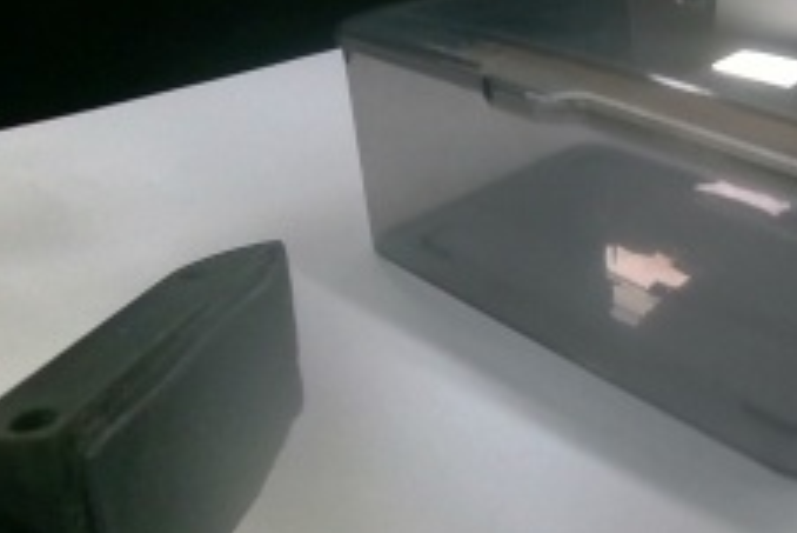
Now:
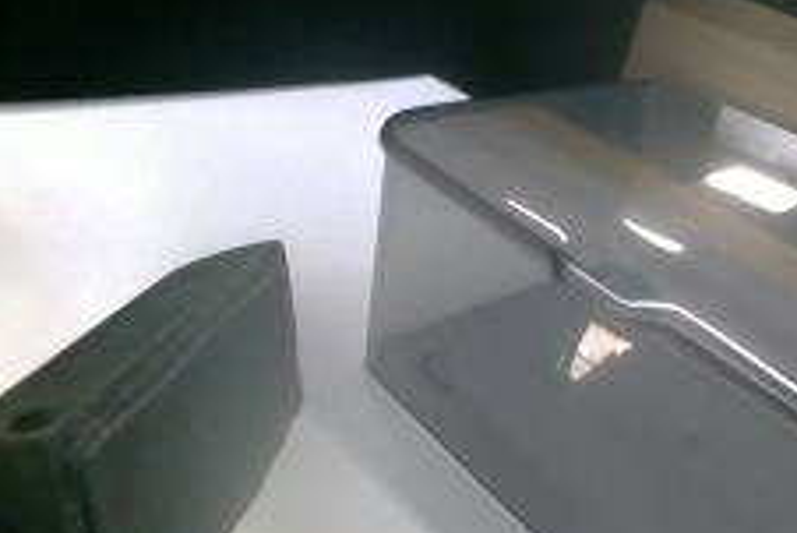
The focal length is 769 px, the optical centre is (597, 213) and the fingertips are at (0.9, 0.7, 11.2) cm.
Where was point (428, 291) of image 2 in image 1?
[416, 174]
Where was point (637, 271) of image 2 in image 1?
[560, 78]
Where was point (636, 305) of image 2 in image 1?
[554, 99]
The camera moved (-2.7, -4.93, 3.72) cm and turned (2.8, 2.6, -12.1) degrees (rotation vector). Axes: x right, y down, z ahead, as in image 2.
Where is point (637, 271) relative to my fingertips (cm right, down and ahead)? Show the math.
Same point in image 1: (560, 78)
Lens distortion: small
Corrected for the turn = (560, 78) rotated by (-2.8, -2.6, 12.1) degrees = (551, 108)
Disparity in y = 108 - 271 = -163 px
Pixels from centre = 108 - 213 = -105 px
Depth = (focal length * move down - pixels from centre * move ahead) / disparity = (769 * (-4.93) - (-105) * 3.72) / (-163) = (-3791.17 - (-390.6)) / (-163) = -3400.57 / (-163) = 20.9 cm
Right of the camera = (x - centre x) * depth / focal length = (637 - 597) * 20.9 / 769 = 1.1 cm
Down from the camera = (y - centre y) * depth / focal length = (271 - 213) * 20.9 / 769 = 1.6 cm
Offset = (right, down, depth) - fingertips = (1.1, 1.6, 20.9) - (0.9, 0.7, 11.2) = (0.2, 0.9, 9.7) cm
Is that point where the fingertips would close? no
